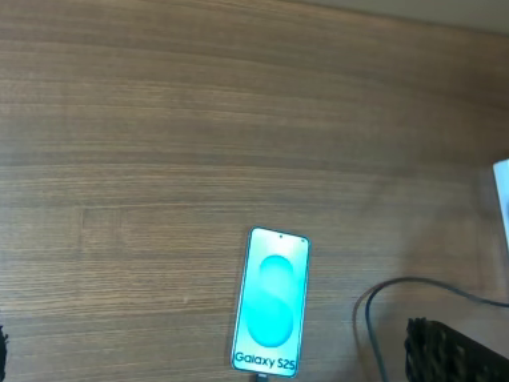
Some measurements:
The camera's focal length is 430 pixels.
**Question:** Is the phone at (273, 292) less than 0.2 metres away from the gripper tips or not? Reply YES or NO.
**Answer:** NO

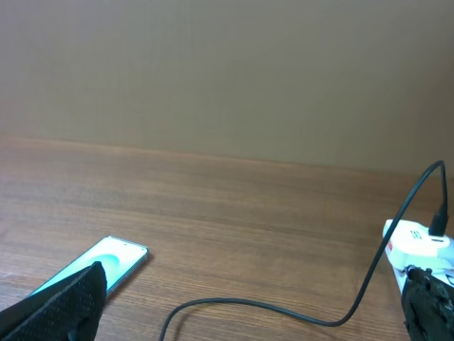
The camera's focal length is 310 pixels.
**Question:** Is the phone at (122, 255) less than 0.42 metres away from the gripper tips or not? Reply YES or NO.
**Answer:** YES

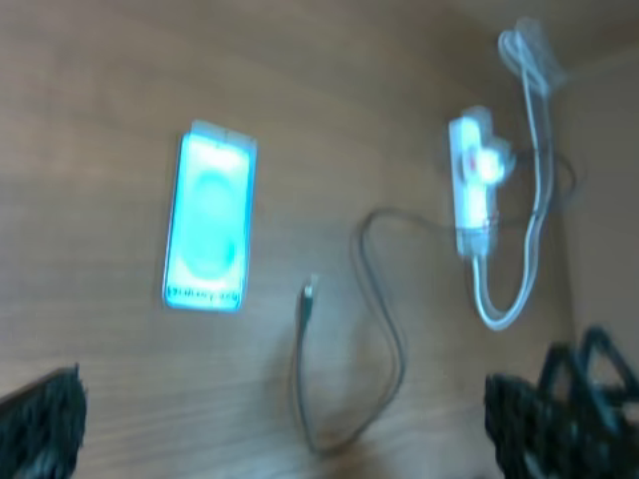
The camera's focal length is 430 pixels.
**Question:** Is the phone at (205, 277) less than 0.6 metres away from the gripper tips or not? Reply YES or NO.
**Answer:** YES

